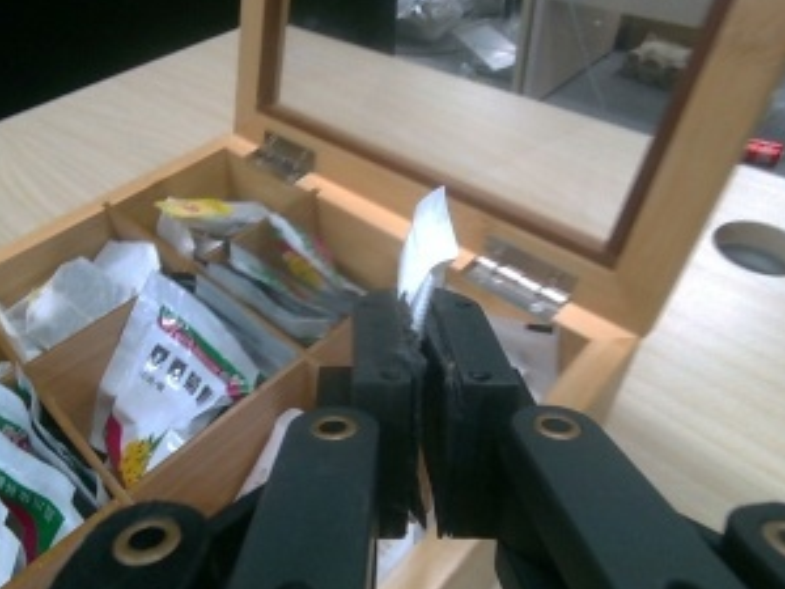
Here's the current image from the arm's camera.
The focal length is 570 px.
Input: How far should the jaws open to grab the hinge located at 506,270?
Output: 0.018 m
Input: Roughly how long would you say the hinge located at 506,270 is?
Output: 0.034 m
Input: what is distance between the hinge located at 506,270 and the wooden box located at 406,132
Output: 0.078 m
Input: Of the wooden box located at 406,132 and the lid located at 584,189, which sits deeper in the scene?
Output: the wooden box
